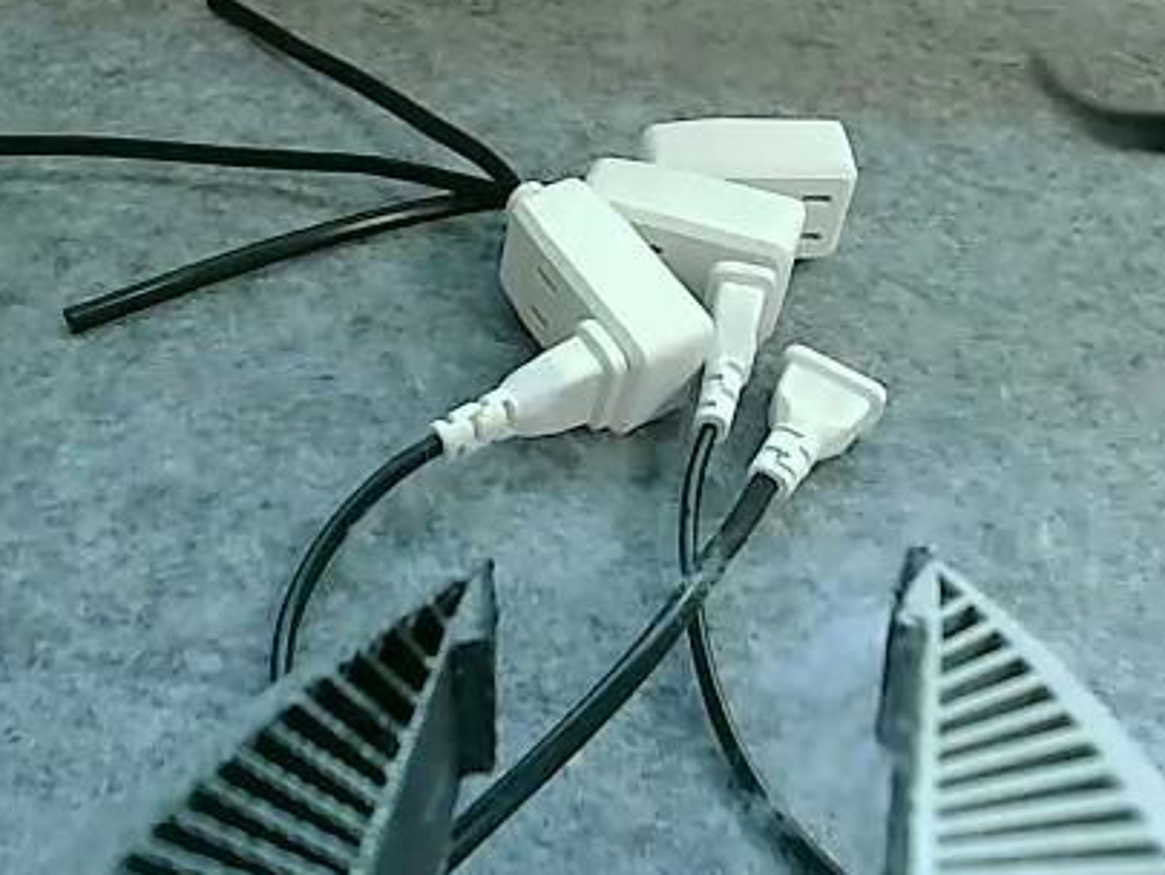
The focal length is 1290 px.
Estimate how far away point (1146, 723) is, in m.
0.233
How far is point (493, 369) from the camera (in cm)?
27.0
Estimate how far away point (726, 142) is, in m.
0.292
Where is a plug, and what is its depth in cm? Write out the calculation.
Position in the image: (829, 404)
Opposite edges: (771, 413), (856, 439)
Apparent size = sqrt((856 - 771)^2 + (439 - 413)^2) = 89 px
True size: about 1.8 cm
Depth = focal length * true size / apparent size = 1290 * 1.8 / 89 = 26.1 cm
